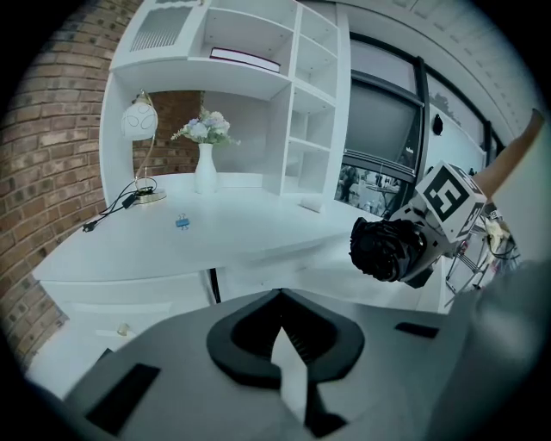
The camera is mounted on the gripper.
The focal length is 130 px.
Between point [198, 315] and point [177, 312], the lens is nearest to point [198, 315].
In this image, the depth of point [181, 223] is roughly 0.222 m.
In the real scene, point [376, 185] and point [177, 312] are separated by 1.657 m, point to point.
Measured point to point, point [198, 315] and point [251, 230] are 0.187 m apart.
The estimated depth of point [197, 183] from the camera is 0.475 m.
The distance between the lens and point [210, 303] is 0.180 m.
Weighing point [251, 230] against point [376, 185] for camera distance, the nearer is point [251, 230].
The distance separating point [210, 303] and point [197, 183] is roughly 0.472 m.
